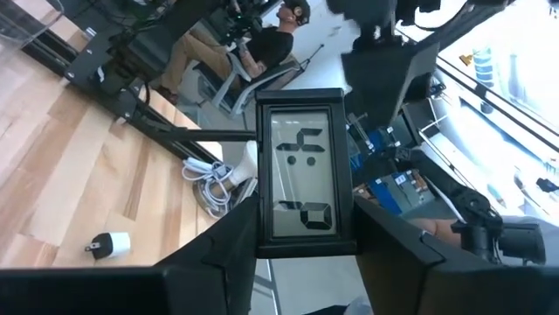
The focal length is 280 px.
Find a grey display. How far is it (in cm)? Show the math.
Pixel: (305, 176)
Endpoints: (301, 90), (307, 257)
Apparent size = √((307 − 301)² + (257 − 90)²) = 167 px
True size ≈ 6.2 cm
Distance from the camera = focal length × true size / apparent size = 280 × 6.2 / 167 = 10.4 cm
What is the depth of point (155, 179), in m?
0.546
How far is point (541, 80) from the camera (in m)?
2.961
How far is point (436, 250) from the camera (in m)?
0.064
